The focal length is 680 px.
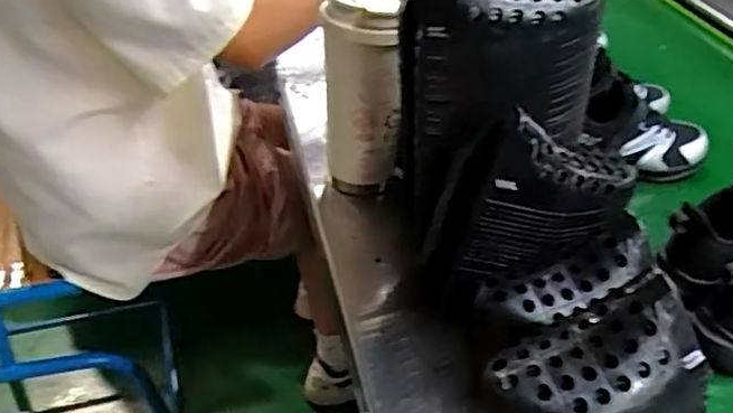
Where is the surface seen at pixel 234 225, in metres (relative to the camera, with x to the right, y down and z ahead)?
(-0.174, 0.027, 0.953)

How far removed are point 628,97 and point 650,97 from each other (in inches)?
4.93

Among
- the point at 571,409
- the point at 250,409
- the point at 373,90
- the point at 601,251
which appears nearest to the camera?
the point at 571,409

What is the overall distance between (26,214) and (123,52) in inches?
10.94

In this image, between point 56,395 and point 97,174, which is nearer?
point 97,174

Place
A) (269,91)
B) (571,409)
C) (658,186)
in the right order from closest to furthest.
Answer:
(571,409) → (658,186) → (269,91)

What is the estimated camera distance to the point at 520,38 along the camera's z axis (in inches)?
18.17

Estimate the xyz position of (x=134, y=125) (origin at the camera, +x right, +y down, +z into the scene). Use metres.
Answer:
(-0.256, -0.090, 0.812)

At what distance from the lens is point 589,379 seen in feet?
1.22

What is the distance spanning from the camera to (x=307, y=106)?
881 mm

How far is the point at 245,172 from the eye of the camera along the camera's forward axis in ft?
3.26

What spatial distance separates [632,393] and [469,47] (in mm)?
249

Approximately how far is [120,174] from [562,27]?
0.57 meters

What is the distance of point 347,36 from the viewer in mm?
557

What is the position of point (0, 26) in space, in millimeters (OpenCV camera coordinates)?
(-374, -186, 768)

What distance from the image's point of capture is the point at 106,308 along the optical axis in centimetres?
137.1

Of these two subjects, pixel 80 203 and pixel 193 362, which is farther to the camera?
pixel 193 362

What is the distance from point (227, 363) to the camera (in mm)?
1368

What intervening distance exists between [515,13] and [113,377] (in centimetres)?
115.4

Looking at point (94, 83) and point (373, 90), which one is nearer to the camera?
point (373, 90)

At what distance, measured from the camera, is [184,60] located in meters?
0.73

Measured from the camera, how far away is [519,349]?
0.40 meters
